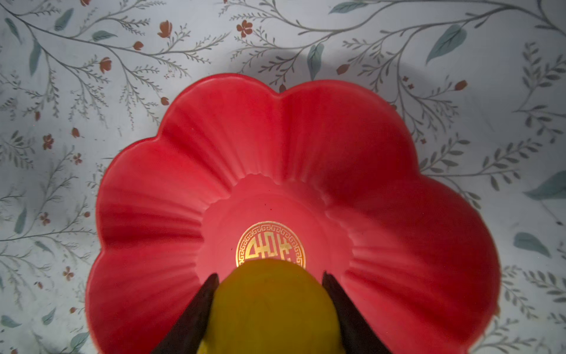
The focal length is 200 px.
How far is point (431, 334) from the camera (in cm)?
11.3
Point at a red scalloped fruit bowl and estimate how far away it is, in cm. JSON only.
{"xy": [264, 173], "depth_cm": 16.8}
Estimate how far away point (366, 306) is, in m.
0.14
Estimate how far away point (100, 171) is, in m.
0.20
